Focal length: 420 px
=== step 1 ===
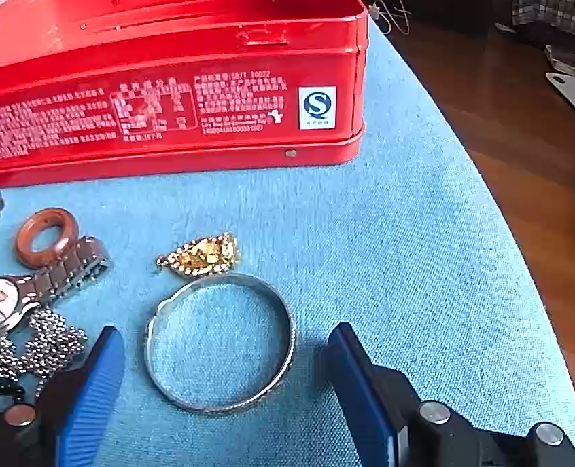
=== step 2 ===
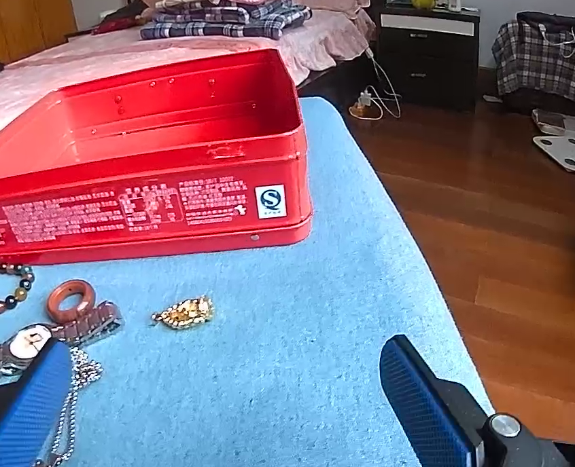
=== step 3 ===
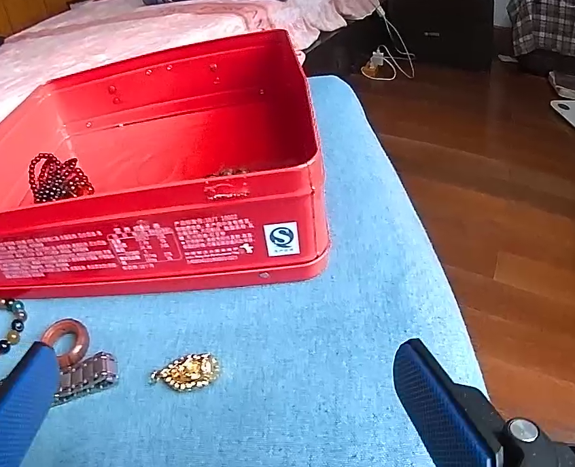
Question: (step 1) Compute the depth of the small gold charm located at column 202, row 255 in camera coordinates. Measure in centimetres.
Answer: I'd estimate 14.4 cm.

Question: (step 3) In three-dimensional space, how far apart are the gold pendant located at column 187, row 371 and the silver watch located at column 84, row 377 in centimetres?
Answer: 5.1 cm

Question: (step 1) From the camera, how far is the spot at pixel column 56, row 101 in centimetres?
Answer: Maybe 14.8 cm.

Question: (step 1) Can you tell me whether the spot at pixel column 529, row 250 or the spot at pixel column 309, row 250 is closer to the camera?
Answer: Going with the spot at pixel column 309, row 250.

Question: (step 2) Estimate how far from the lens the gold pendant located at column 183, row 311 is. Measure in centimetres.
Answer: The camera is 19.5 cm from the gold pendant located at column 183, row 311.

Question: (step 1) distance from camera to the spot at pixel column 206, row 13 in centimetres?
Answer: Around 32.7 cm.

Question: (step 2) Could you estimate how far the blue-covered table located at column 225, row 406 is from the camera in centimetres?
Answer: I'd estimate 15.7 cm.

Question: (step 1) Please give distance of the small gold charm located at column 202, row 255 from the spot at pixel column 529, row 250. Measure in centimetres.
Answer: Straight line: 87.4 cm.

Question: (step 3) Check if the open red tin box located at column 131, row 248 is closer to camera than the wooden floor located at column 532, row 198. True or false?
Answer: True

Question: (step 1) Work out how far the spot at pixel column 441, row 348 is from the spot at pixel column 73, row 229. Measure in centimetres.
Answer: Straight line: 14.2 cm.

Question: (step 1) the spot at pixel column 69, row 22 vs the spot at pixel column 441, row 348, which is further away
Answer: The spot at pixel column 69, row 22 is further.

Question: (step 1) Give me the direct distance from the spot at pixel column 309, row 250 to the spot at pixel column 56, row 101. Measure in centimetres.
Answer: It's about 11.9 cm.

